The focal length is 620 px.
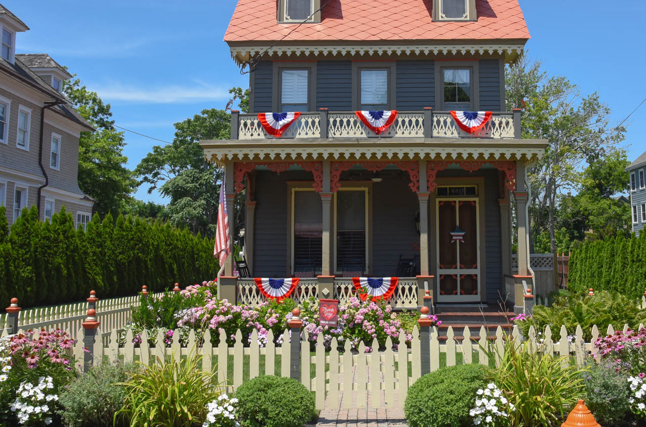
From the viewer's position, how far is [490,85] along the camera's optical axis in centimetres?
1719

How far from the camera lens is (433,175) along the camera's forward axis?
15472mm

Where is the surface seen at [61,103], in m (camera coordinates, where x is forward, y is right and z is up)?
(27.89, -11.24, 4.85)

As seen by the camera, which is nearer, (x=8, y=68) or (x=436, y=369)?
(x=436, y=369)

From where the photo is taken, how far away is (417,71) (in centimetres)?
1746

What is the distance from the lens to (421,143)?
14951 mm

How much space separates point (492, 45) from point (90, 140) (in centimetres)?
3139

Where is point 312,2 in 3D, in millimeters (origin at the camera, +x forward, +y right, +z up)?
(18081, -297, 6250)

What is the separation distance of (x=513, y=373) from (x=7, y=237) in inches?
572

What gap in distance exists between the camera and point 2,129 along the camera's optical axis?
2440 centimetres

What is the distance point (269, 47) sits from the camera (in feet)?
56.9

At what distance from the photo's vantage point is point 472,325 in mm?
14368

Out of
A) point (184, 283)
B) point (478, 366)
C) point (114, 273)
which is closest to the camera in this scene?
point (478, 366)

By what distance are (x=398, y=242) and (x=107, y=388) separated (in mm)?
11576

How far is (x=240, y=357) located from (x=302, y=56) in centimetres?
1180

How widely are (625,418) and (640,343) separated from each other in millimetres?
840

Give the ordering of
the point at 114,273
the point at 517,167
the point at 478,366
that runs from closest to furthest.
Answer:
the point at 478,366
the point at 517,167
the point at 114,273

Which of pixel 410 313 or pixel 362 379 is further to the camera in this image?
pixel 410 313

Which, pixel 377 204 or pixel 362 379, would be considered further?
pixel 377 204

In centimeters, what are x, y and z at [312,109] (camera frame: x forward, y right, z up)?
(1764, -27, 297)

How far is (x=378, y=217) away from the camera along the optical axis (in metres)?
17.7

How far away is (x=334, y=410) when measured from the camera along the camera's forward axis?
25.8 ft

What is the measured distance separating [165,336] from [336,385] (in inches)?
176
